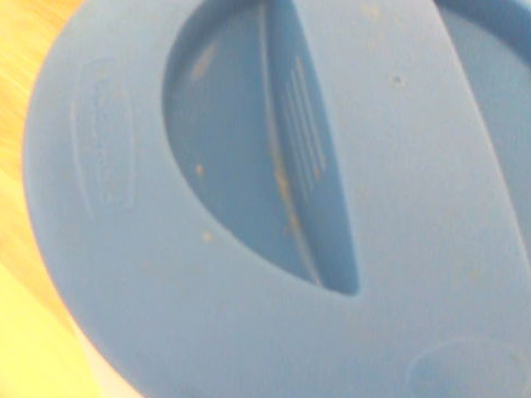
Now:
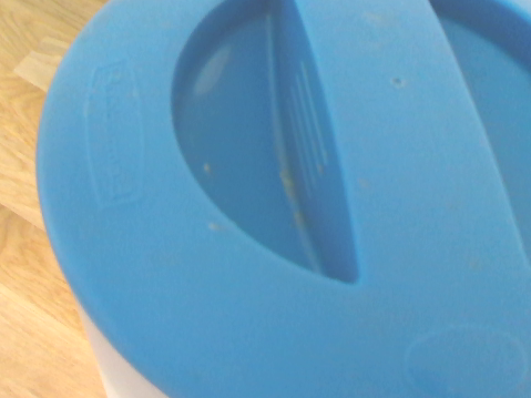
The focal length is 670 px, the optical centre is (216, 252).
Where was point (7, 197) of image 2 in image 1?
out of view
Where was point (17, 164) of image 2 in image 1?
out of view
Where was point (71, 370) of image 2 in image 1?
out of view
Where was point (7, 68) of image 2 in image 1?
out of view
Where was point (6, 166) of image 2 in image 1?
out of view
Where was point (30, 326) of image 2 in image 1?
out of view
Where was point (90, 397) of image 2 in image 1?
out of view
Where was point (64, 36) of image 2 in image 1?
out of view
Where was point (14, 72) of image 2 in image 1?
out of view
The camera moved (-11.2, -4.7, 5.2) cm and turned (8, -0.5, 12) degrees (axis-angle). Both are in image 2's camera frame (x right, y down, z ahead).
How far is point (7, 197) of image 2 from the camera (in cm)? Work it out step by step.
In image 1: out of view, so can't triangulate
Depth by eye: about 51.5 cm
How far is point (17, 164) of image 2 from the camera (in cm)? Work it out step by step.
In image 1: out of view, so can't triangulate
Depth by eye: about 52.5 cm
